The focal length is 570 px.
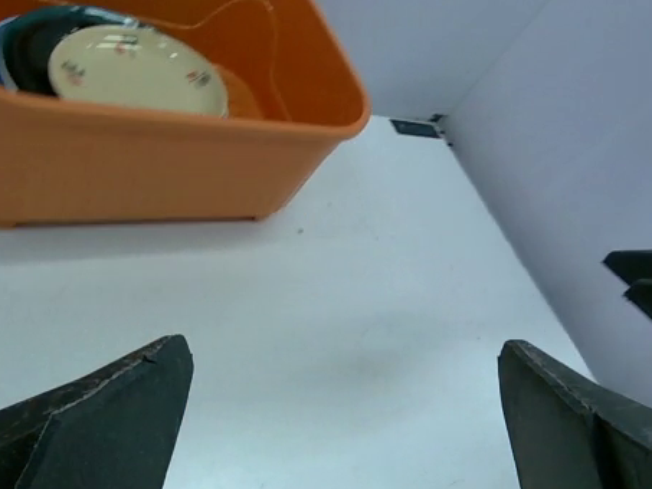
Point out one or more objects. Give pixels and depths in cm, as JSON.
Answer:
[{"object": "bin", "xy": [87, 153], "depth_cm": 43.1}, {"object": "plates", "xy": [130, 69], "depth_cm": 56.3}]

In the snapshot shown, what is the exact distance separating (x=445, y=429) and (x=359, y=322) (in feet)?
0.49

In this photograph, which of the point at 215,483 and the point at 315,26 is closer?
the point at 215,483

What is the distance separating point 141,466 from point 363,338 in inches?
19.89

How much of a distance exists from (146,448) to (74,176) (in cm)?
37.6

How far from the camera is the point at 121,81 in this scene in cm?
55.3

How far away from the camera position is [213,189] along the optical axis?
540 mm

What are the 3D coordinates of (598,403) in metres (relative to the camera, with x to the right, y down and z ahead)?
(0.047, 0.027, 0.092)

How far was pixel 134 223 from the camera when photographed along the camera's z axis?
560 mm

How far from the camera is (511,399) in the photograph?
0.429ft

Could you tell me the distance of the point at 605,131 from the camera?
824 millimetres

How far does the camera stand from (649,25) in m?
0.77

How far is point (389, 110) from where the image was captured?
38.13 inches

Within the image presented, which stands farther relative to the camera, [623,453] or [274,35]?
[274,35]

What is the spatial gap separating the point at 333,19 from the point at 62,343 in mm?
534

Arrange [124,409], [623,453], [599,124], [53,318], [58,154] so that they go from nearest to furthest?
[623,453], [124,409], [58,154], [53,318], [599,124]

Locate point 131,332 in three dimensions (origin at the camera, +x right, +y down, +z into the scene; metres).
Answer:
(-0.166, 0.076, 0.491)

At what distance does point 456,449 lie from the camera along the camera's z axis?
586 millimetres
